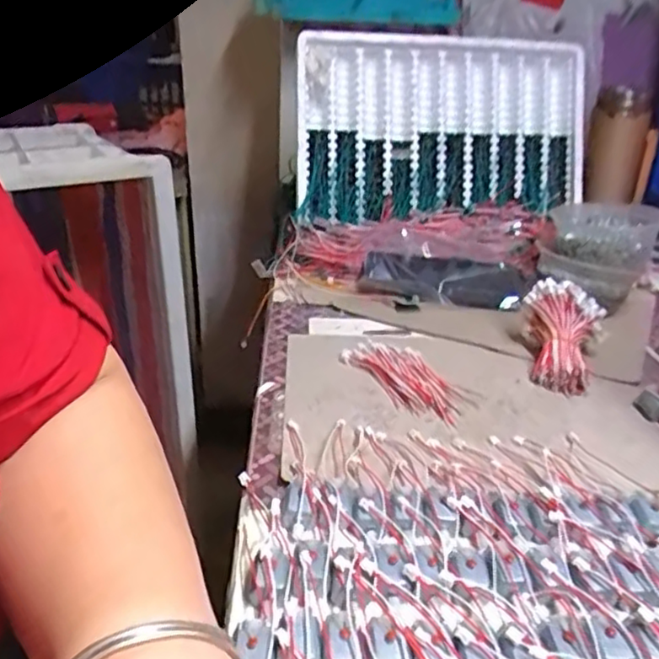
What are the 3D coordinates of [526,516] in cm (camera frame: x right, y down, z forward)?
(10.9, 10.3, 35.3)

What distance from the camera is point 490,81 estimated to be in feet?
2.688

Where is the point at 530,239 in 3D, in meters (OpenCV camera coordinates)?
(0.231, -0.103, 0.735)

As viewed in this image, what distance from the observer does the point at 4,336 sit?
0.799 feet

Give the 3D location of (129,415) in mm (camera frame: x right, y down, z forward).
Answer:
(-94, 41, 301)

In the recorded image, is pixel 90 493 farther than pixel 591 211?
No

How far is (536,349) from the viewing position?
0.571 m

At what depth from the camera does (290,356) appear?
1.782ft

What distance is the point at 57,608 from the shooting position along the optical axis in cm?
21.0

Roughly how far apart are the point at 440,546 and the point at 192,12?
1.130 meters

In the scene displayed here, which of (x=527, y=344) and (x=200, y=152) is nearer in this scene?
(x=527, y=344)

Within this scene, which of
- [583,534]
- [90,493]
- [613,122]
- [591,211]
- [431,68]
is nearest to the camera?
[90,493]

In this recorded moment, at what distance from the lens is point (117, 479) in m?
0.265

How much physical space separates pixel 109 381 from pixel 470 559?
0.659ft

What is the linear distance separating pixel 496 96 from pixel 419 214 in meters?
0.205

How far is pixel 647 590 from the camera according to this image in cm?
30.8

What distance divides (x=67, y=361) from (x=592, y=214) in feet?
1.961

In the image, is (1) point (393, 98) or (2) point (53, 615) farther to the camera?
(1) point (393, 98)

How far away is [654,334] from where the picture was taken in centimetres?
61.4

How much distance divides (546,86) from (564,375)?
0.489m

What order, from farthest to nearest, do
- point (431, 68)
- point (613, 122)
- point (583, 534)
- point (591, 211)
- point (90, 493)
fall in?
point (613, 122) > point (431, 68) > point (591, 211) > point (583, 534) > point (90, 493)

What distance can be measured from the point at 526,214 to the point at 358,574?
0.588 meters

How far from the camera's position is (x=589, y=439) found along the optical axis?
0.440m
